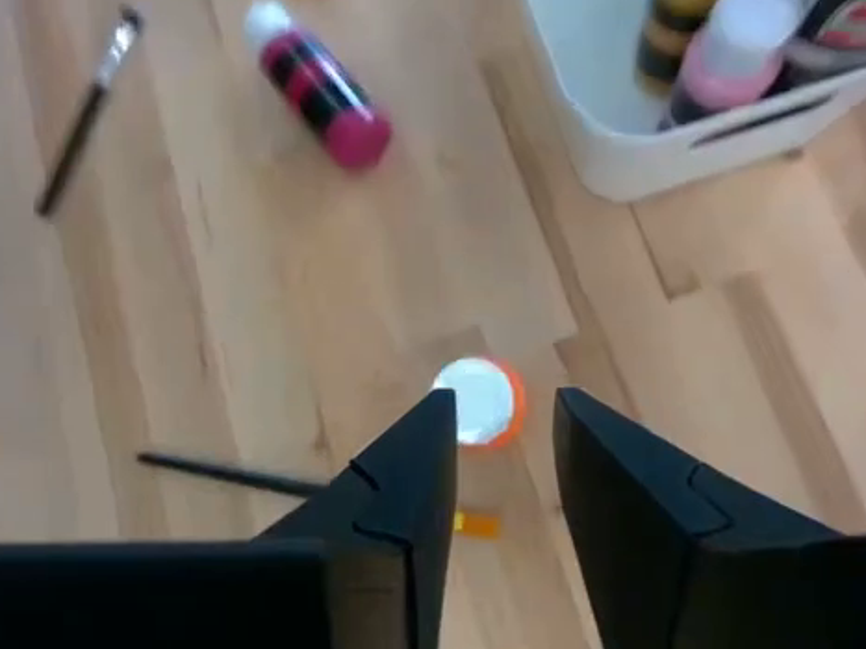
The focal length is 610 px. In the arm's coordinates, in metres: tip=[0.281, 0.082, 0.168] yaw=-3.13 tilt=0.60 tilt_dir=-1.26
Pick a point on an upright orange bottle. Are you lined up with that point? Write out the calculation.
Upright orange bottle: pixel (481, 399)
Where the gripper would land if lowered straight down: (560, 433)
Offset right in the picture ≈ -0.020 m
Offset up in the picture ≈ 0.008 m
Picture right, in the arm's axes = (cos(yaw), sin(yaw)) = (cos(-3.13), sin(-3.13)) = (-1.000, -0.012)
Picture up, in the arm's axes = (-sin(yaw), cos(yaw)) = (0.012, -1.000)
Move = offset right × picture right + offset up × picture up = -0.020 × (-1.000, -0.012) + 0.008 × (0.012, -1.000) = (0.020, -0.008) m
New position = tip + move = (0.281, 0.082) + (0.020, -0.008) = (0.301, 0.074) m
Distance to move = √(0.020² + (-0.008)²) = 0.022 m
Lined up (within 0.02 m)? 0.022 ≥ 0.02, so no
